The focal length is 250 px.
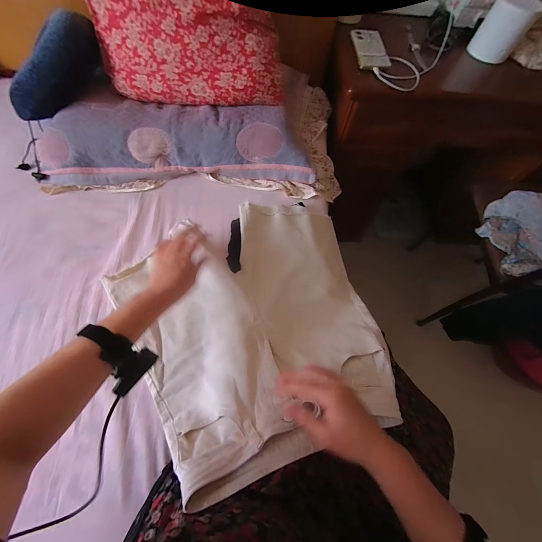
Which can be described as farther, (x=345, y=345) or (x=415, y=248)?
(x=415, y=248)

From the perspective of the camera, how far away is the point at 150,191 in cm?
65.6

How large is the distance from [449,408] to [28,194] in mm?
2341

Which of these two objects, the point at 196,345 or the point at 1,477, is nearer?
the point at 1,477

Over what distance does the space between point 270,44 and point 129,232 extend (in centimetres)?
56.0

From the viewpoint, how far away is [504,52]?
27.07 inches

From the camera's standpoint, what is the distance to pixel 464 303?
35.30 inches

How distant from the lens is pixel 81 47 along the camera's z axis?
0.613 metres

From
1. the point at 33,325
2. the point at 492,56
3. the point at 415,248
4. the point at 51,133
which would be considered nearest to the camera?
the point at 33,325

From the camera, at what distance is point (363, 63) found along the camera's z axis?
24.53 inches

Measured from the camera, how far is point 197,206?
64.1 centimetres

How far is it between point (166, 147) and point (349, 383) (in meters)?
0.673

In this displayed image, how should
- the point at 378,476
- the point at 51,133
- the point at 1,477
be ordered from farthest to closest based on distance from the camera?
the point at 51,133
the point at 378,476
the point at 1,477

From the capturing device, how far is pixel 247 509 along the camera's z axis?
303mm

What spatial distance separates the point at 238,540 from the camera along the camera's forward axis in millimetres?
250

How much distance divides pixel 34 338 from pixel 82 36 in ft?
2.349

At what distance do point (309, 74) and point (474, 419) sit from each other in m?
2.072

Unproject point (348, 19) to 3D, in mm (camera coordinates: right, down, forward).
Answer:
(226, -731, 720)

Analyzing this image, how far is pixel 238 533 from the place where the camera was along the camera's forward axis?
0.257 m

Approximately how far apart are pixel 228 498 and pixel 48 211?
0.723m

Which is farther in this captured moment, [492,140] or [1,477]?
[492,140]

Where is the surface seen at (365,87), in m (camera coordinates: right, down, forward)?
(0.238, -0.464, 0.626)

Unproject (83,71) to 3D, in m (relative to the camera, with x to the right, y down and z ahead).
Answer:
(-0.482, -0.512, 0.637)
